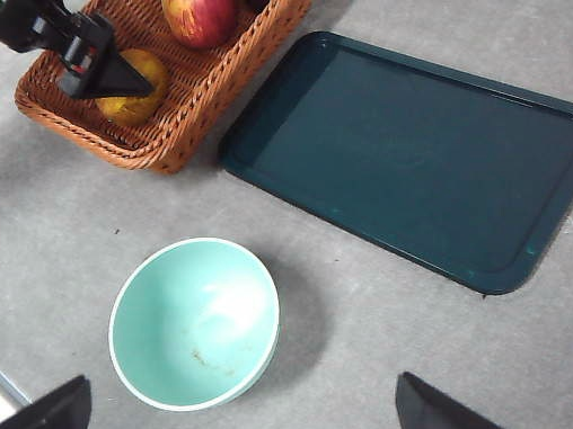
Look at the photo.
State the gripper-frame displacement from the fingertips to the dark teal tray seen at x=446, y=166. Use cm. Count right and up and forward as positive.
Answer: 15, 1, 28
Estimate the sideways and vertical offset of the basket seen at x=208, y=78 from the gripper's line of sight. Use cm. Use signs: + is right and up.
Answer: -3, 7
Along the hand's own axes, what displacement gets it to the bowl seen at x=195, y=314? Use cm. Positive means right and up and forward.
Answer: -4, -10, 25
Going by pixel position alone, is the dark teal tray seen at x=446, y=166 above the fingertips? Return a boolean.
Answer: True
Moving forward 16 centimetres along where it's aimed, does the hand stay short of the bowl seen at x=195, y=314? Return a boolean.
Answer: True
